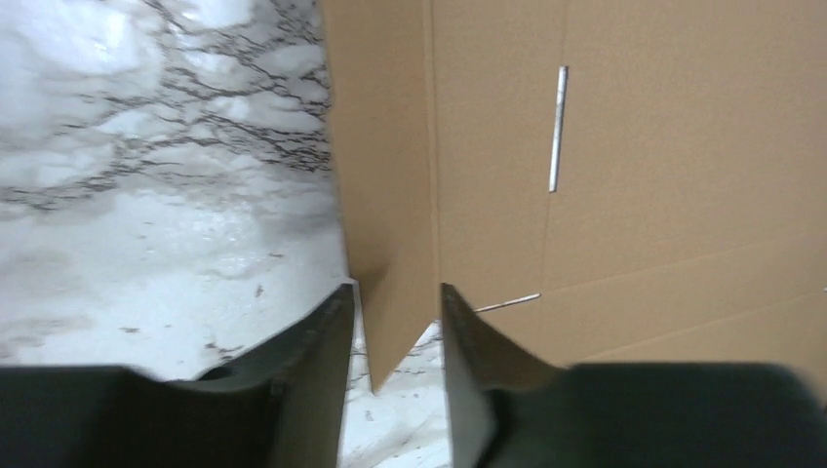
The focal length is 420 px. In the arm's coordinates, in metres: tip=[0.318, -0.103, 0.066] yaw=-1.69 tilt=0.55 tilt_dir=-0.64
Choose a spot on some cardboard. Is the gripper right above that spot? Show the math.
Cardboard: pixel (667, 253)
Going straight down, the gripper lands at: (374, 250)
Gap right in the image ≈ 0.184 m
Gap up in the image ≈ -0.033 m
Image right, in the arm's axes = (cos(yaw), sin(yaw)) = (cos(-1.69), sin(-1.69)) = (-0.119, -0.993)
Image up, in the arm's axes = (-sin(yaw), cos(yaw)) = (0.993, -0.119)
Move = gap right × image right + gap up × image up = 0.184 × (-0.119, -0.993) + (-0.033) × (0.993, -0.119) = (-0.055, -0.179) m
New position = tip + move = (0.318, -0.103) + (-0.055, -0.179) = (0.263, -0.282) m
Distance to move = √((-0.055)² + (-0.179)²) = 0.187 m
Lined up (within 0.02 m)? 0.187 ≥ 0.02, so no
